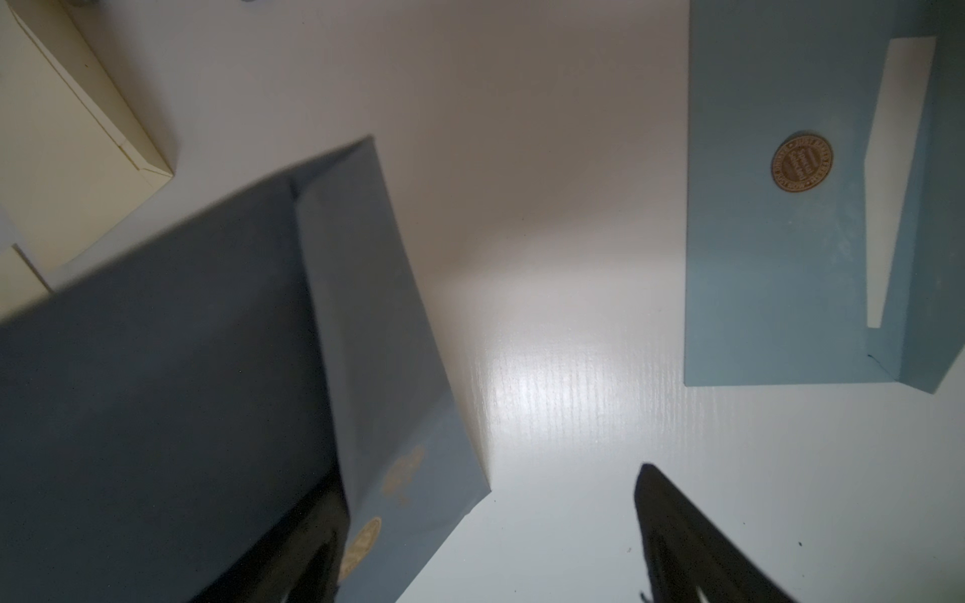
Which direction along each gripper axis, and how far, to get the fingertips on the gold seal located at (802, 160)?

16.1 centimeters to the right, 6.8 centimeters up, 12.6 centimeters forward

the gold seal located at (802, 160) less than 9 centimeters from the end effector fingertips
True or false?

False

